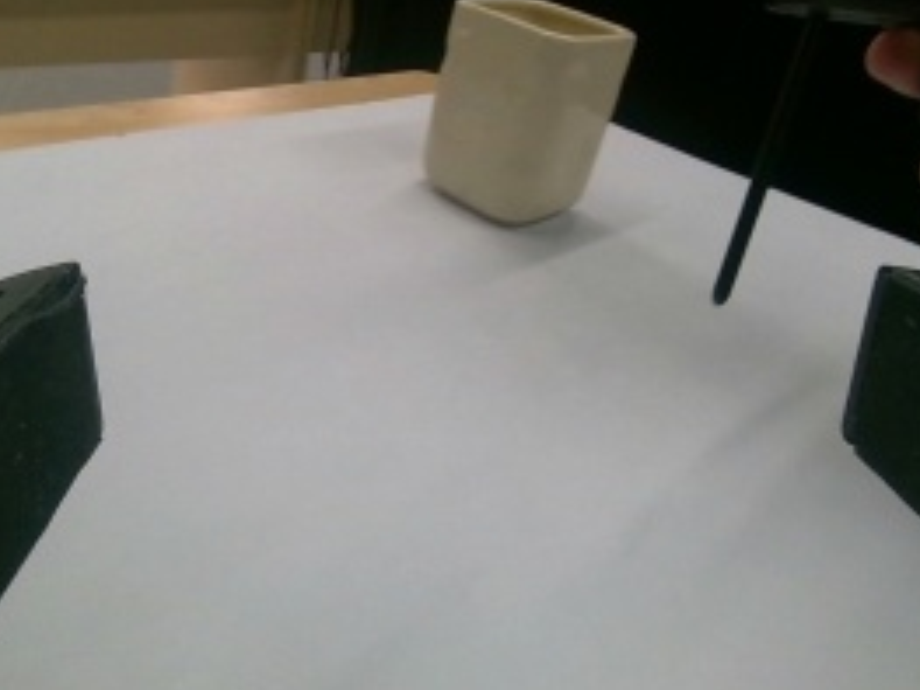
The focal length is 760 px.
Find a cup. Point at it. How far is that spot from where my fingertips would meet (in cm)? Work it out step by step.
Where the fingertips would meet: pixel (456, 331), depth ≈ 11.4 cm
Cup: pixel (533, 68), depth ≈ 38.3 cm
Forward = object depth - fingertip depth = 38.3 - 11.4 = 26.9 cm
Right of the fingertips ≈ 6.2 cm
Down from the fingertips ≈ -11.4 cm
Straight-line distance = sqrt(forward^2 + right^2 + down^2) = sqrt(26.9^2 + 6.2^2 + (-11.4)^2) = 29.9 cm
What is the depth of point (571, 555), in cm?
23.3
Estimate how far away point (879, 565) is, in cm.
25.3
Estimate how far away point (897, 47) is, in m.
0.249
